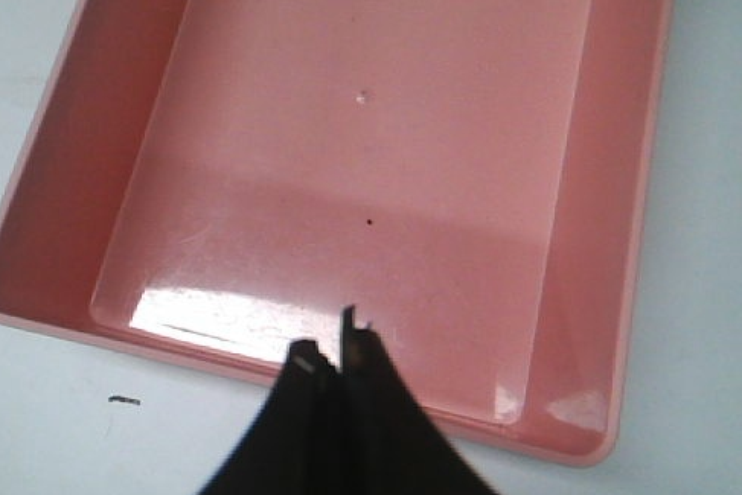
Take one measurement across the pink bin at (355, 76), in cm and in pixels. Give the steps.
Actual size ≈ 23.5 cm
Opposite edges: (53, 77), (648, 155)
Apparent size = √((648 - 53)² + (155 - 77)²) = 600 px
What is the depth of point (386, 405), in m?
0.090
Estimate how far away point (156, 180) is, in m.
0.395
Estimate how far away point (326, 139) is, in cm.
40.1
